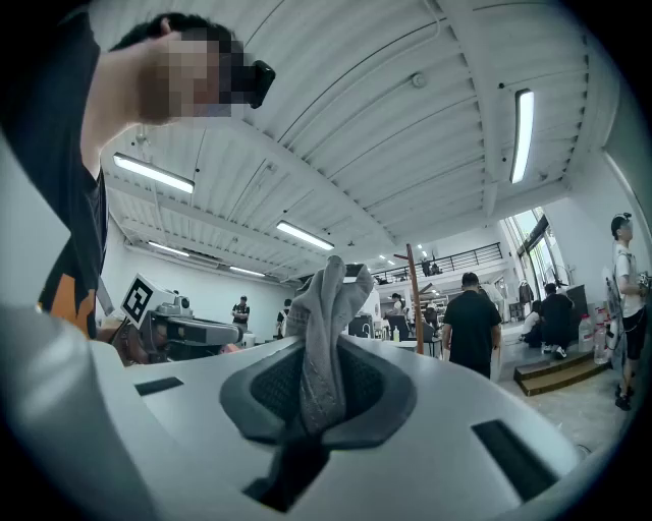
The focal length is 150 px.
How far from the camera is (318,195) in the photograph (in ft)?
6.995

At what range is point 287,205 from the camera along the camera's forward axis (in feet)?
7.583

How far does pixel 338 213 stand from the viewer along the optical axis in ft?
8.252

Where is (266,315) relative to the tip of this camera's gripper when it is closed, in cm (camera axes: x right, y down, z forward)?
(-213.6, 204.7, 502.4)

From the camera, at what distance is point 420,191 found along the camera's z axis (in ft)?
6.364

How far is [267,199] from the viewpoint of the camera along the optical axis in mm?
2179

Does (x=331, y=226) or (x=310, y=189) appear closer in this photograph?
(x=310, y=189)

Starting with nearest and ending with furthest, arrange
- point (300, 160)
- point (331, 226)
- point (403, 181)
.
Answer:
point (300, 160), point (403, 181), point (331, 226)

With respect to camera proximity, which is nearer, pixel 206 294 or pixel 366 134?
pixel 366 134

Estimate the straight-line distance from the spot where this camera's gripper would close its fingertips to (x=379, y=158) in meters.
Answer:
1.938

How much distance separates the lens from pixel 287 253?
4.215 metres

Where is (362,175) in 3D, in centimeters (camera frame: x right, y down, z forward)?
(45.3, -103.4, 176.9)

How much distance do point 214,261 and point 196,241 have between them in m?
0.985

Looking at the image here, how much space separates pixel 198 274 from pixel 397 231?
5.816 m

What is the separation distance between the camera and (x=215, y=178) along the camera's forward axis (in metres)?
1.700

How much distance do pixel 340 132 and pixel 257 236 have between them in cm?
255.5

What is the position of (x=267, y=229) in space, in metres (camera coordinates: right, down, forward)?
(-1.200, -0.580, 3.007)

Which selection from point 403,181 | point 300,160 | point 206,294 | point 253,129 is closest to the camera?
point 253,129

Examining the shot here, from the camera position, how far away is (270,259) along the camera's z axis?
15.352ft

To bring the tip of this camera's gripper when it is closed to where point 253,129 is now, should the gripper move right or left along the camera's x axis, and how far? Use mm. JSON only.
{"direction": "left", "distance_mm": 696}

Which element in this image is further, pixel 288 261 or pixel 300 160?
pixel 288 261

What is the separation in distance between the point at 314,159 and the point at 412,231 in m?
2.466

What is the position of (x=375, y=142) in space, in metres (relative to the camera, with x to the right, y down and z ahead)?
(0.513, -1.194, 1.339)

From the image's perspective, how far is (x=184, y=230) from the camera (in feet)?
9.523

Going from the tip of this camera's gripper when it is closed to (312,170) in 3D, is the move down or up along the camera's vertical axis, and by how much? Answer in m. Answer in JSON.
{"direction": "up", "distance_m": 1.084}

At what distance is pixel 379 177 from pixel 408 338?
117.53 inches

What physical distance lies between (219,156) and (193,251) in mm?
3943
